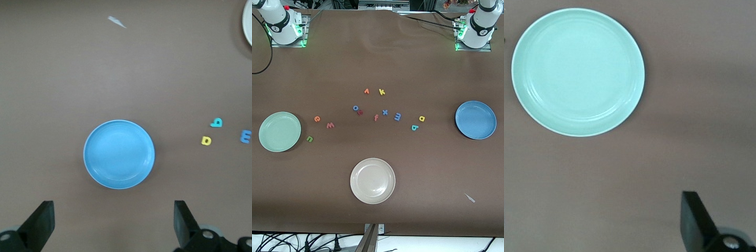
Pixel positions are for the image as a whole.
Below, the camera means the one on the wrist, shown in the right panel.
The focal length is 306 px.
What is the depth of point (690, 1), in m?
0.44
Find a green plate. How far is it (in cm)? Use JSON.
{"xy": [579, 71], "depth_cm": 47.3}
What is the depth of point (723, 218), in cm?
55.2
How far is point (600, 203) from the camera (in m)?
0.55
